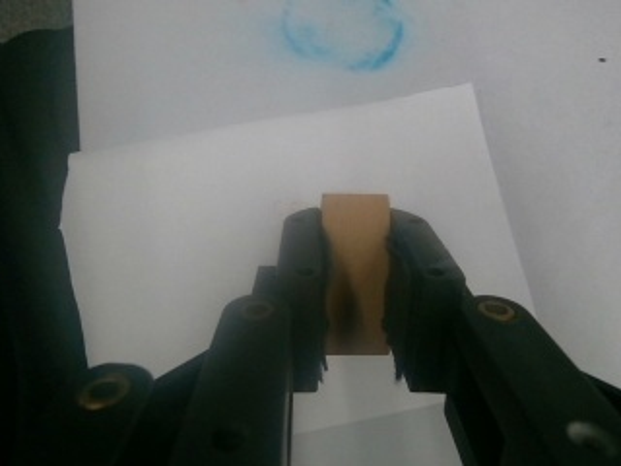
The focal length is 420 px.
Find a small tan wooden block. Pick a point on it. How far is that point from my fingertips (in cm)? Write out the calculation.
Where the fingertips would meet: pixel (350, 257), depth ≈ 11.2 cm
Small tan wooden block: pixel (354, 255), depth ≈ 9.9 cm
Ahead = object depth - fingertip depth = 9.9 - 11.2 = -1.3 cm
Right of the fingertips ≈ 0.0 cm
Down from the fingertips ≈ -0.1 cm
Distance = √(ahead² + right² + down²) = √((-1.3)² + 0.0² + (-0.1)²) = 1.3 cm
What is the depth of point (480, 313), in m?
0.072
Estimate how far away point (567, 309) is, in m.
0.147
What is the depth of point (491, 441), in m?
0.061
